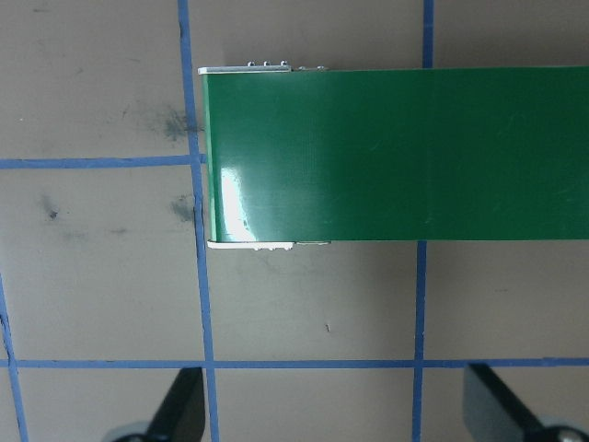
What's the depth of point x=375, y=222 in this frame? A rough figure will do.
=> 0.39 meters
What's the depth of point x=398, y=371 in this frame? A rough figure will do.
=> 0.49 meters
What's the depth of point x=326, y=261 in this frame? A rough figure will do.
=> 0.47 meters
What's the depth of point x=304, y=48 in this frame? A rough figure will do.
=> 0.43 meters
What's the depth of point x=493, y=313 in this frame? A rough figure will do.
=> 0.47 meters
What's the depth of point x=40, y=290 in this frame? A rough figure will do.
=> 0.49 meters
